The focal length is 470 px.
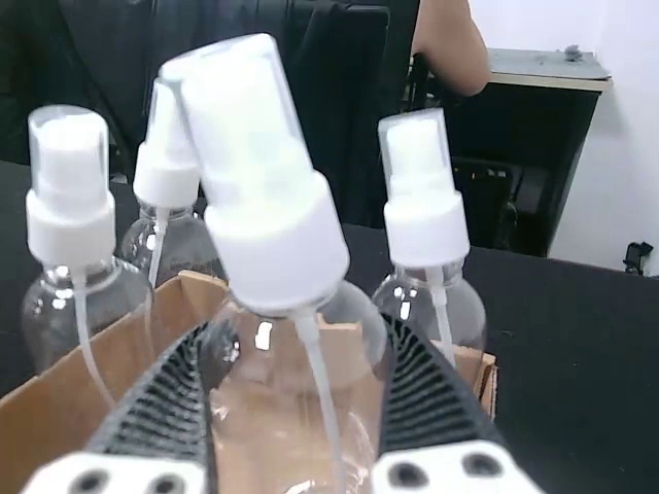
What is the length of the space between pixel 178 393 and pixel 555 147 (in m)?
1.389

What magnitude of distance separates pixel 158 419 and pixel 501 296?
25.6 centimetres

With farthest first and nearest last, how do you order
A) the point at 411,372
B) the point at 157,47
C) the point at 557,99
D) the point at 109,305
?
the point at 557,99, the point at 157,47, the point at 109,305, the point at 411,372

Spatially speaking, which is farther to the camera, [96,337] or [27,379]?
[27,379]

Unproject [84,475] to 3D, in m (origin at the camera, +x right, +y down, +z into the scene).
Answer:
(-0.038, 0.037, 0.074)

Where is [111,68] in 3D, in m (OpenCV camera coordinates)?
(-0.241, -0.199, 0.535)

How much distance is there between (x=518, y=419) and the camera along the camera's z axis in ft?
0.733

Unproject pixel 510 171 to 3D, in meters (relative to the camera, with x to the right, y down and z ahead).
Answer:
(0.538, -0.206, 1.352)

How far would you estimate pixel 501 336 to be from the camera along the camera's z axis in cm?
27.0

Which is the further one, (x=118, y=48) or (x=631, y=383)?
(x=118, y=48)

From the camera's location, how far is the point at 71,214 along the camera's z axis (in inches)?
5.13

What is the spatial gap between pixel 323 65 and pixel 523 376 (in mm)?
436

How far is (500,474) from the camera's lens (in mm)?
75

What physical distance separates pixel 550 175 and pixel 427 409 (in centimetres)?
140.3

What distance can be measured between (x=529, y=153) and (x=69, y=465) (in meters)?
1.407

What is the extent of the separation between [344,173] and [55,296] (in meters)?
0.559

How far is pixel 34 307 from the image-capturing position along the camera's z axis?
145 millimetres

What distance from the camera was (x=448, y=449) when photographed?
7.9cm

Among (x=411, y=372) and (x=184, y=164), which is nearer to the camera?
(x=411, y=372)

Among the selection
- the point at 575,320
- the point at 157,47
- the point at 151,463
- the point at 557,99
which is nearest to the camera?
the point at 151,463

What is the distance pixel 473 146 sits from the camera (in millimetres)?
1321

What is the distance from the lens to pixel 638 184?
119.3cm

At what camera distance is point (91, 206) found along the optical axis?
132 mm
